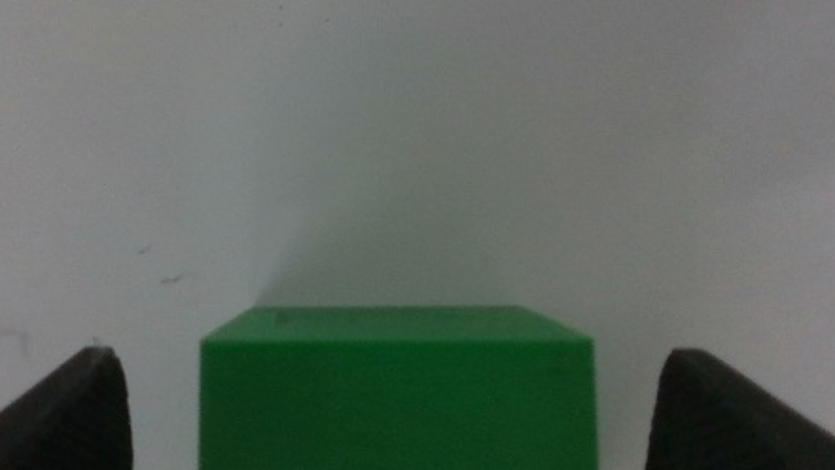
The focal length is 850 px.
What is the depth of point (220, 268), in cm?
17.4
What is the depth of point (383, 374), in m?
0.120
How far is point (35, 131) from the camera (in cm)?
17.7
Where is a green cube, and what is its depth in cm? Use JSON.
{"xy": [400, 417], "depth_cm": 12.0}
